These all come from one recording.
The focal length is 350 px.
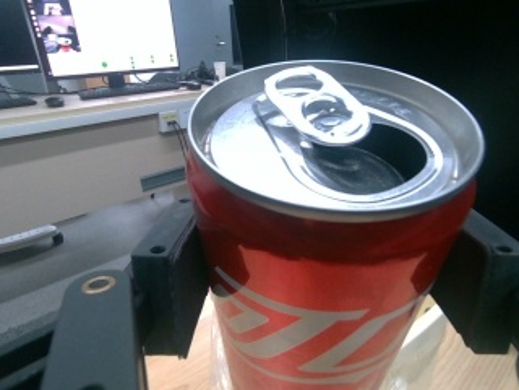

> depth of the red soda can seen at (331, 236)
approximately 0.06 m
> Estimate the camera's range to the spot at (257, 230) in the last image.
approximately 0.06 m
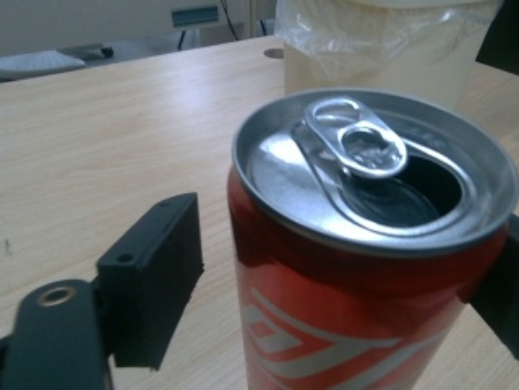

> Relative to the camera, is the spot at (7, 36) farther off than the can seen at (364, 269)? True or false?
true
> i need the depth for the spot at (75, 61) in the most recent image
approximately 1.86 m
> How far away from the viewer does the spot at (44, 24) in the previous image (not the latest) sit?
approximately 1.50 m
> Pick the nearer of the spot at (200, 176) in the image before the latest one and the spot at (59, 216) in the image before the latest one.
the spot at (200, 176) in the image before the latest one
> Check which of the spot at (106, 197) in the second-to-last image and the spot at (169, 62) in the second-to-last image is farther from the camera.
the spot at (169, 62) in the second-to-last image
